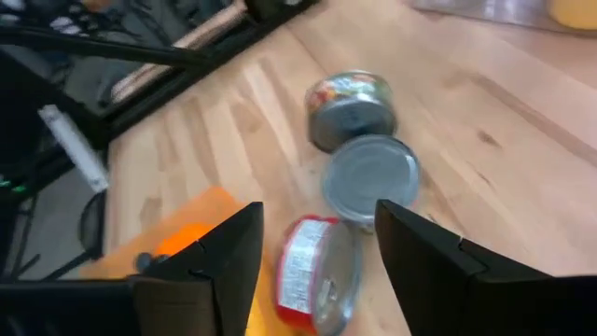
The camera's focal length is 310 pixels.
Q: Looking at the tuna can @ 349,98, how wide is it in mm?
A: around 76 millimeters
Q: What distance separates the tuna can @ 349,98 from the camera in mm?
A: around 254 millimeters
